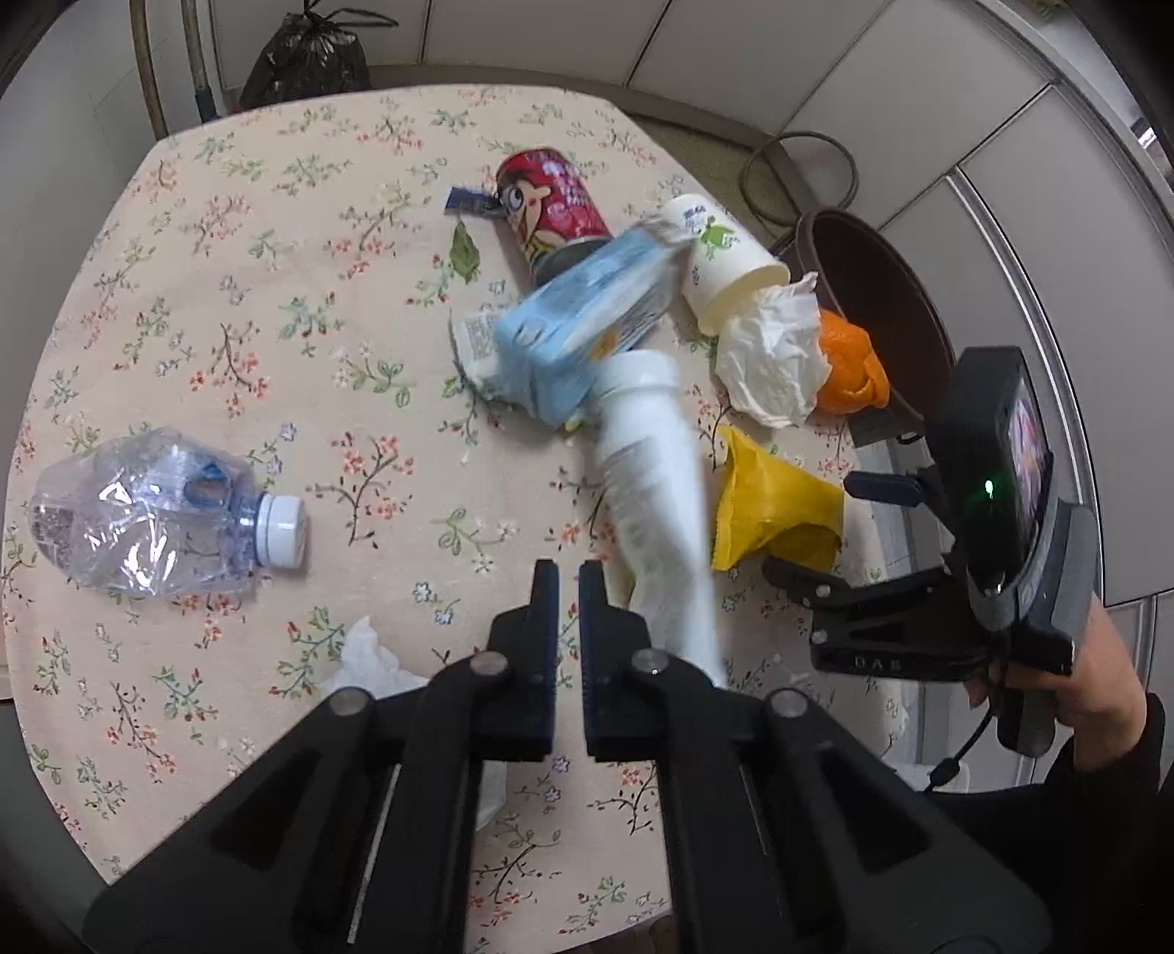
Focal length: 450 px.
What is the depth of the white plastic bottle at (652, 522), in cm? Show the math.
True span ~ 4.1 cm
Opposite edges: (617, 529), (706, 513)
Apparent span = sqrt((706 - 617)**2 + (529 - 513)**2) = 90 px
Depth = focal length * true span / apparent span = 450 * 4.1 / 90 = 20.5 cm
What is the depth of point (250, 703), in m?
0.154
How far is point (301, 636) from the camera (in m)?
0.172
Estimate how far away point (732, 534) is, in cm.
21.5
